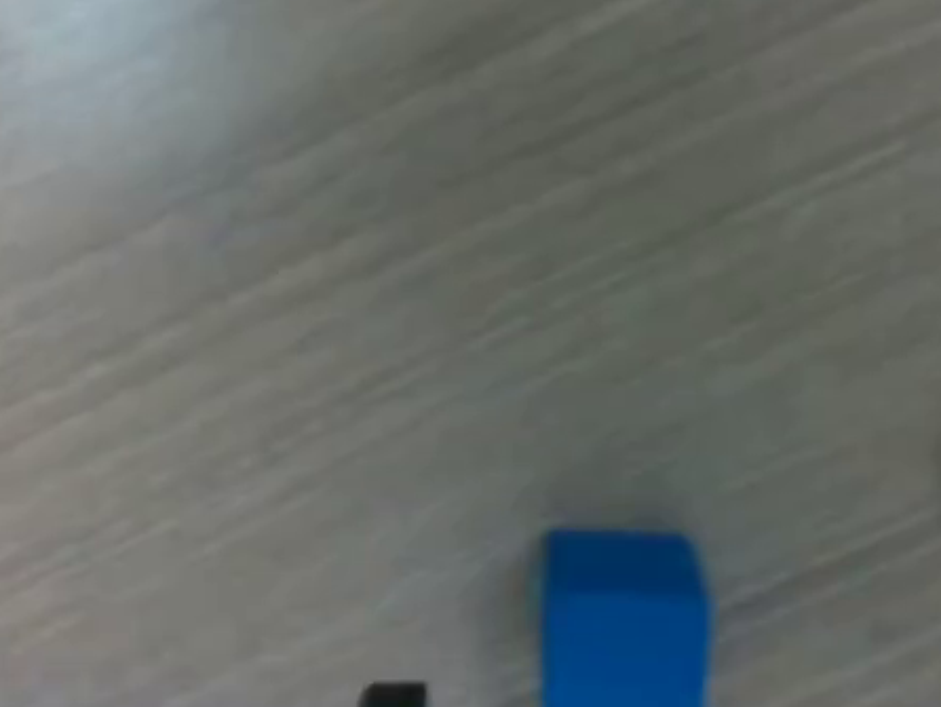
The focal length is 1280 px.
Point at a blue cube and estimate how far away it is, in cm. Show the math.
Pixel: (625, 594)
Endpoints: (543, 636), (709, 636)
Size in the image = 709 - 543 = 166 px
True size ≈ 2.6 cm
Depth = focal length · true size / size in the image = 1280 · 2.6 / 166 = 20.0 cm
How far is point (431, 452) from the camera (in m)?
0.225
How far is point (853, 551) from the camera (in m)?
0.228
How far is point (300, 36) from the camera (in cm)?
21.4
